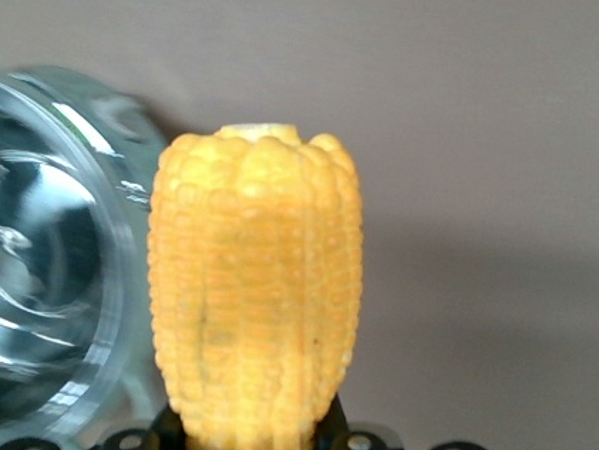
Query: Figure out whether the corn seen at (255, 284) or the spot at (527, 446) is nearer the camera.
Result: It's the corn seen at (255, 284).
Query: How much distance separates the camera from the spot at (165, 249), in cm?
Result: The depth is 12.0 centimeters.
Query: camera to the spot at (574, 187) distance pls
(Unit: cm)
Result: It's about 40.1 centimeters away.
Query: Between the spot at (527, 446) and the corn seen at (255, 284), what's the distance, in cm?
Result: I get 40.2 centimeters.
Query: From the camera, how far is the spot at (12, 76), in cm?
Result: The depth is 30.5 centimeters.
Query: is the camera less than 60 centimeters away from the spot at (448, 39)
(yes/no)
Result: yes
